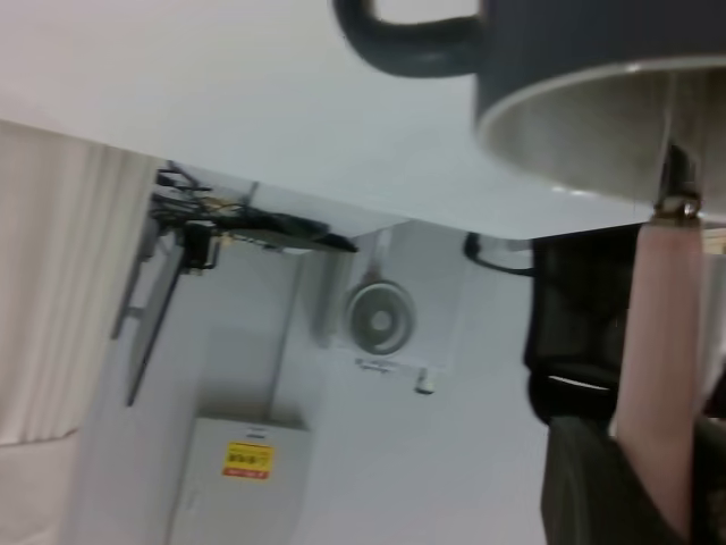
<question>Tell me the distance from the viewpoint to the cup seen at <590, 45>. Use metres. Digits only.</question>
<answer>0.08</answer>
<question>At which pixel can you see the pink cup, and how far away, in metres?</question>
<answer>Not visible.</answer>
